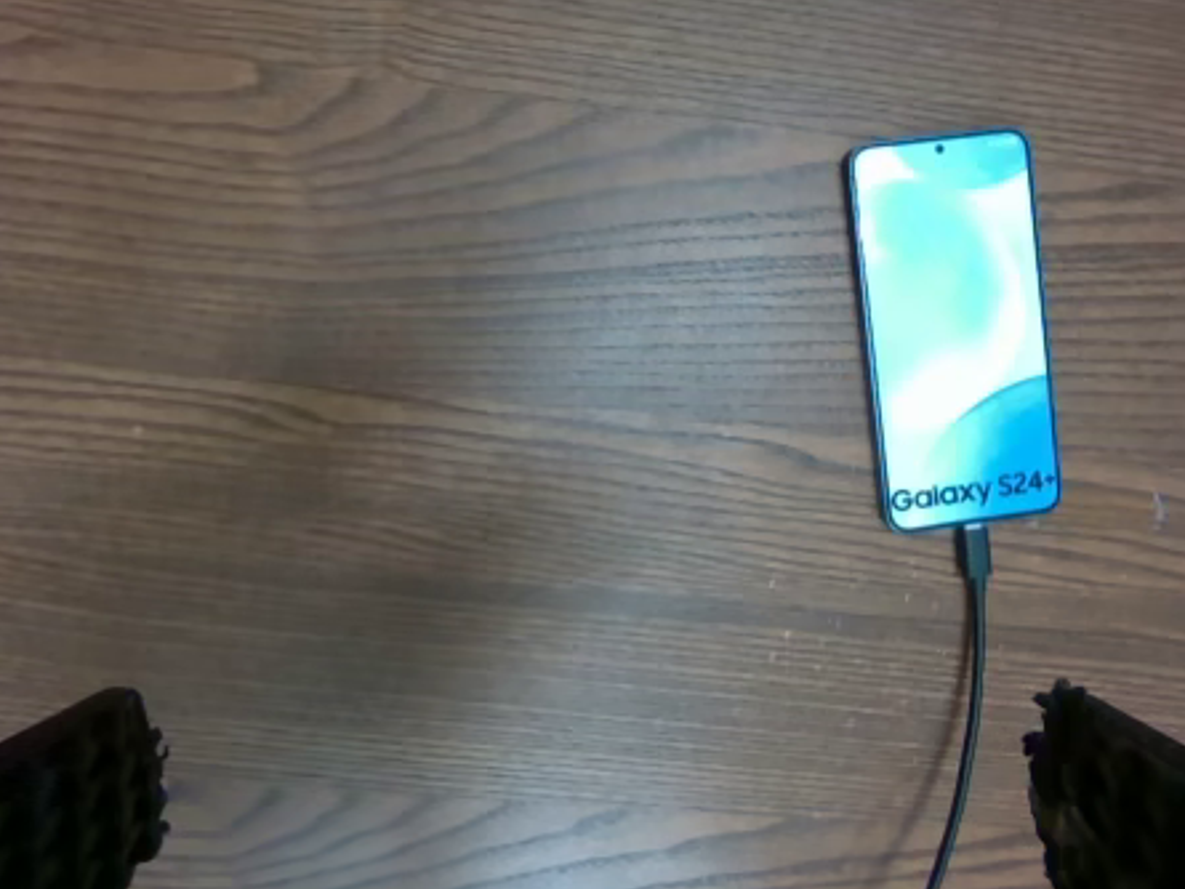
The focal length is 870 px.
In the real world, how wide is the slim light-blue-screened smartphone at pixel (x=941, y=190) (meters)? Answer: ~0.073 m
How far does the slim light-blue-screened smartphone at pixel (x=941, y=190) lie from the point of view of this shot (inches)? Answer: ~13.5 in
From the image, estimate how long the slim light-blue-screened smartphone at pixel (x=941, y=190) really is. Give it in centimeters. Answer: ~15.5 cm
